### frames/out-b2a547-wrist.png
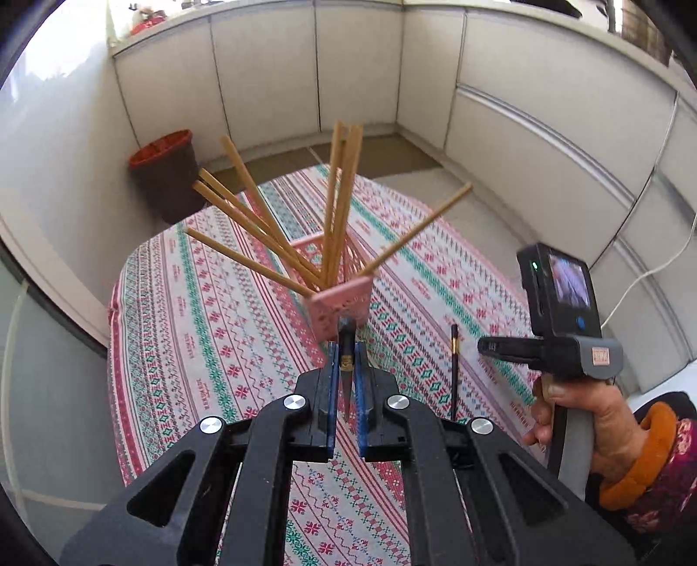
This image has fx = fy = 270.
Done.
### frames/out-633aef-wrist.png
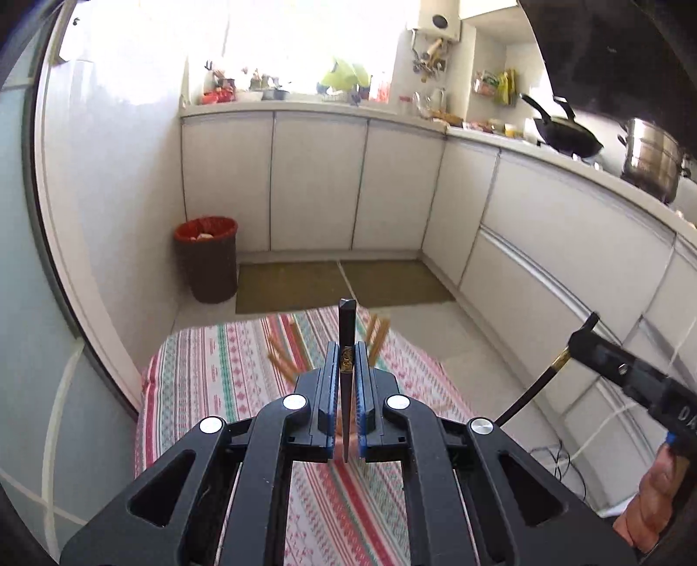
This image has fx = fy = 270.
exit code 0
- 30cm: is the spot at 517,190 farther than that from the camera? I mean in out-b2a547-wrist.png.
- Yes
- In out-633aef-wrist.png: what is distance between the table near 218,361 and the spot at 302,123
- 94.0cm
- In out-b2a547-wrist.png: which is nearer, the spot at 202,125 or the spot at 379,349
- The spot at 379,349
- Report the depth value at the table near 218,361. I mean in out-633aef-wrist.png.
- 47.9cm
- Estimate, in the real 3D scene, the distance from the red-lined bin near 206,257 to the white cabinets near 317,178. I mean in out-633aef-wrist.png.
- 57.1cm
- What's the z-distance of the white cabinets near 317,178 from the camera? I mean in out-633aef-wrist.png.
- 110.2cm
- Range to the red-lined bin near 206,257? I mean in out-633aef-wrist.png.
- 88.6cm
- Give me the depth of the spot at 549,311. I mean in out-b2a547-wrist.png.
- 15.2cm
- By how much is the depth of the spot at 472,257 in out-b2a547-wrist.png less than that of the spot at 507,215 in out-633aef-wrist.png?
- 44.2cm
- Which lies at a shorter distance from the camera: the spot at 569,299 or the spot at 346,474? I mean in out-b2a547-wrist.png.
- The spot at 569,299
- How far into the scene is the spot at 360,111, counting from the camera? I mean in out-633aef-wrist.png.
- 96.2cm
